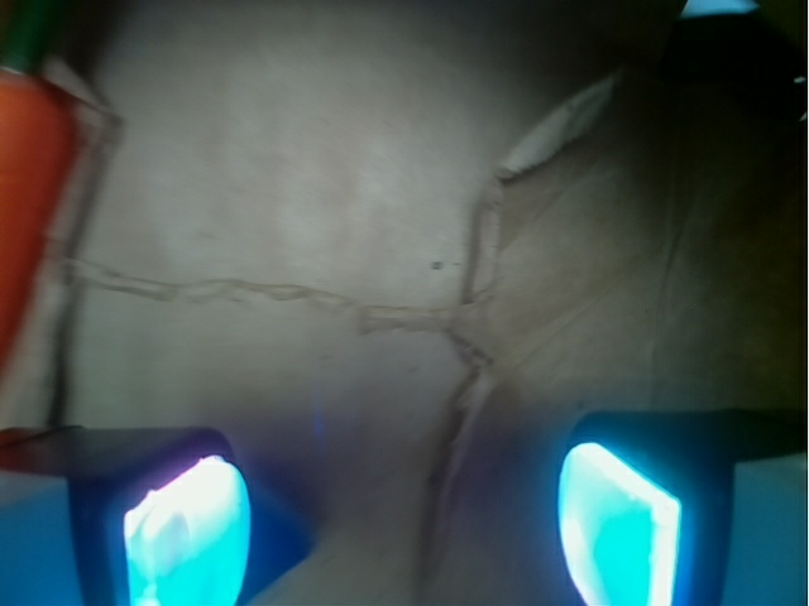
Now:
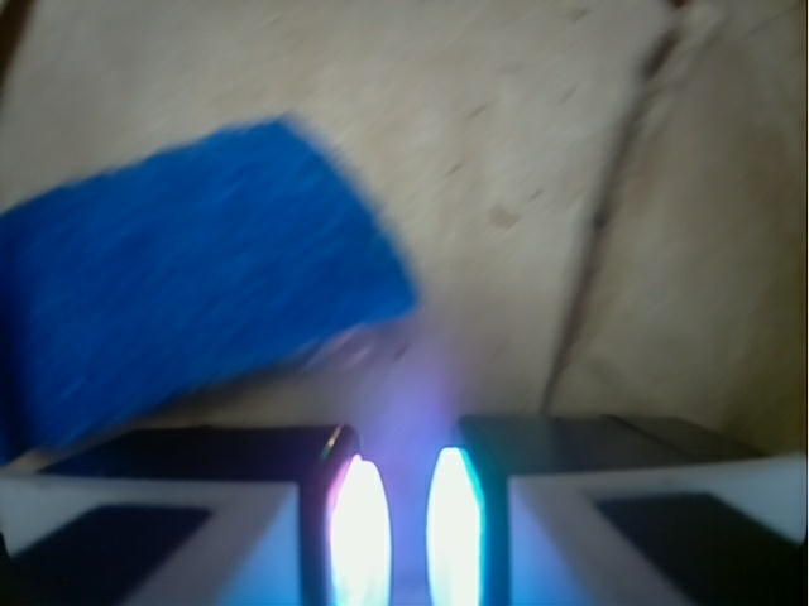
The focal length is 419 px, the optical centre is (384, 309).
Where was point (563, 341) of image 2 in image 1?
[421, 545]
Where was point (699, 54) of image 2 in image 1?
[486, 388]
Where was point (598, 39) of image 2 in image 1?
[425, 384]
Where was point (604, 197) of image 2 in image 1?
[436, 470]
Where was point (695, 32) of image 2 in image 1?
[484, 373]
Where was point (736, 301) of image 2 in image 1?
[512, 521]
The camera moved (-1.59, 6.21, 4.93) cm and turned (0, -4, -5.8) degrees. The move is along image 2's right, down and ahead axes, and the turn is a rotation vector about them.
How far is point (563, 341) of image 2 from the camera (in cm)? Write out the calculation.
Same point in image 1: (421, 545)
Lens distortion: small
Corrected for the turn = (421, 545) rotated by (0, 4, 5.8) degrees = (426, 551)
Parallax in y = 551 − 341 = 210 px
Pixels from centre = 551 − 309 = 242 px
Depth = (focal length × move down − pixels from centre × move ahead) / parallax = (419 × 6.21 − 242 × 4.93) / 210 = (2601.99 − 1193.06) / 210 = 1408.93 / 210 = 6.7 cm
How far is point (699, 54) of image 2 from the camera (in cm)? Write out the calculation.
Same point in image 1: (486, 388)
Lens distortion: too large to triangulate
Estimated depth ≈ 5.7 cm
